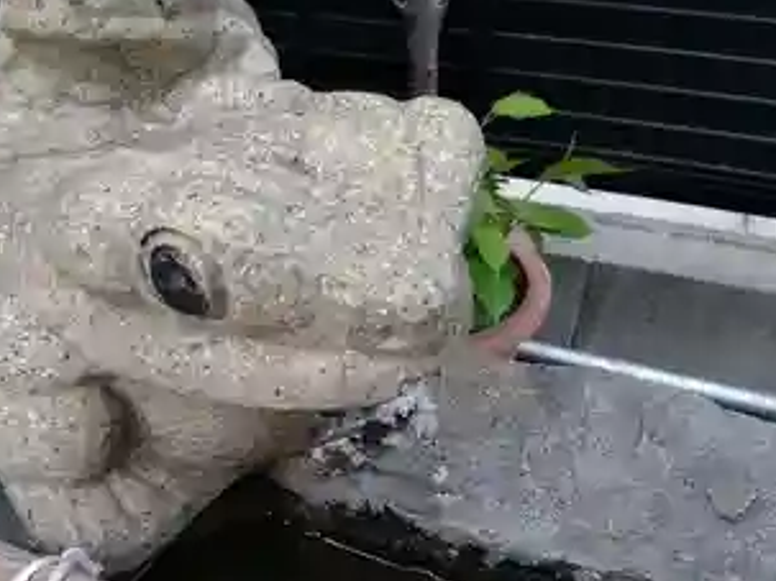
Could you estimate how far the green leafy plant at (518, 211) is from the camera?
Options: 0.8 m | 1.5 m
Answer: 1.5 m
